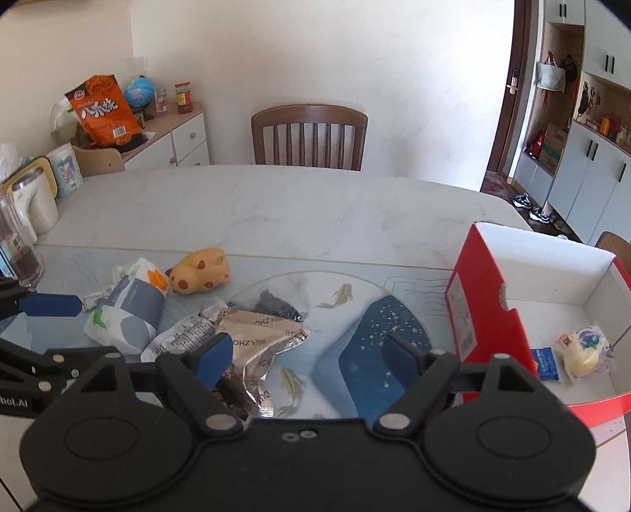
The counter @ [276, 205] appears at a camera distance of 49.0 centimeters.
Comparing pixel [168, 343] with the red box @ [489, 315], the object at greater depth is pixel [168, 343].
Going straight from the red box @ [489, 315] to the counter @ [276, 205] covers 37.4 centimeters.
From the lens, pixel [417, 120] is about 104.5 centimeters away.
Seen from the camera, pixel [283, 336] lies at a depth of 25.0 centimeters.
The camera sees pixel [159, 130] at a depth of 86.2 centimeters.
